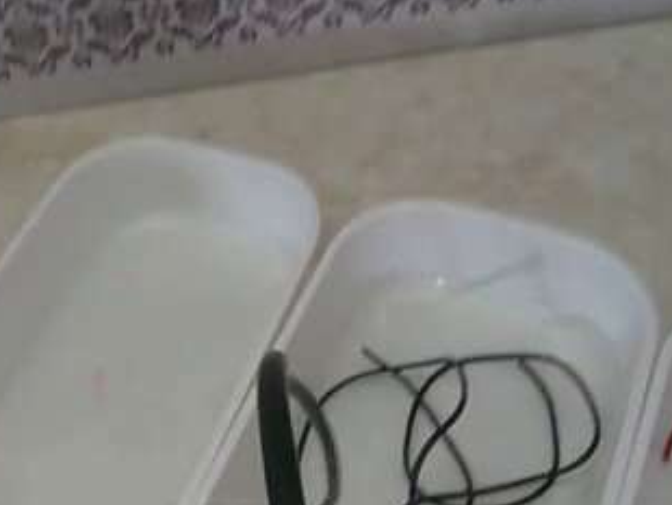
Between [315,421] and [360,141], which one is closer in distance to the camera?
[315,421]

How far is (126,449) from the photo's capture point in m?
0.45

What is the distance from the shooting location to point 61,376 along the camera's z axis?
482 mm

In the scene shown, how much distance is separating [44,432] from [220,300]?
124 millimetres

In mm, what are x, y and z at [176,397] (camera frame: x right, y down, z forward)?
(-89, 80, 469)

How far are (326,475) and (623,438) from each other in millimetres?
147

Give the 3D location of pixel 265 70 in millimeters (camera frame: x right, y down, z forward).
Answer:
(-52, -132, 615)

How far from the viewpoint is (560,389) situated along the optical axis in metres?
0.45

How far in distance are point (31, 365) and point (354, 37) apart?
310 mm

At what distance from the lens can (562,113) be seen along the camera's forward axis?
57.1 cm

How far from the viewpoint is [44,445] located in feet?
1.50

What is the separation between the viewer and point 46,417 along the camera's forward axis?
468 millimetres

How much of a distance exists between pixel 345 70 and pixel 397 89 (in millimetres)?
43

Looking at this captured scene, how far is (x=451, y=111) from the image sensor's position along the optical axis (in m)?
0.58

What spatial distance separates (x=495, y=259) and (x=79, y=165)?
245 millimetres

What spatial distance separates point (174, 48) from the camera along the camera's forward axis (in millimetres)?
590

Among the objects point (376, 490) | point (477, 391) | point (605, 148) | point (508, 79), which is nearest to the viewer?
point (376, 490)

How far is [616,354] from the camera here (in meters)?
0.44

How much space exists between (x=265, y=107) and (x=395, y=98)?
9.1 centimetres

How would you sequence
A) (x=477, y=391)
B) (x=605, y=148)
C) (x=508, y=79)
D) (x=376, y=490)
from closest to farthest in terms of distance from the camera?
(x=376, y=490)
(x=477, y=391)
(x=605, y=148)
(x=508, y=79)

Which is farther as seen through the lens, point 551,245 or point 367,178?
point 367,178

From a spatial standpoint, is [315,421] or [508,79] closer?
[315,421]

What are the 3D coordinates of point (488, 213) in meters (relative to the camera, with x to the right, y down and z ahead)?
(0.078, -0.020, 0.446)
